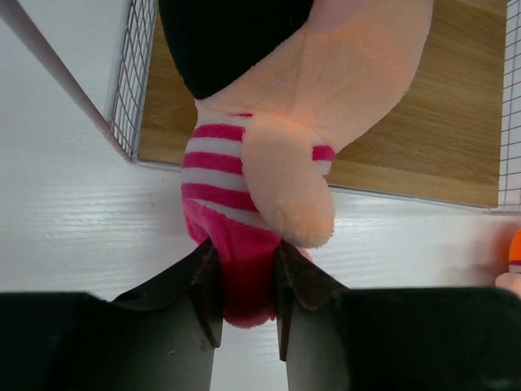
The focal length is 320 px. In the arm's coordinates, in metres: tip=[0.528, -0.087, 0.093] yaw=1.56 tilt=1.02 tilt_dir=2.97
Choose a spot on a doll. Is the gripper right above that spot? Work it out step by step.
Doll: at (290, 79)
Going straight down, the gripper lands at: (250, 234)
Error right in the image ≈ 0.000 m
Error up in the image ≈ 0.049 m
Image right, in the arm's axes = (cos(yaw), sin(yaw)) = (cos(1.56), sin(1.56)) = (0.011, 1.000)
Image up, in the arm's axes = (-sin(yaw), cos(yaw)) = (-1.000, 0.011)
Move = error right * image right + error up * image up = 0.000 * (0.011, 1.000) + 0.049 * (-1.000, 0.011) = (-0.049, 0.001) m
Target = tip + move = (0.528, -0.087) + (-0.049, 0.001) = (0.479, -0.086) m
Length of the move = sqrt((-0.049)^2 + 0.001^2) = 0.049 m
Lined up (within 0.02 m)? 0.049 >= 0.02, so no
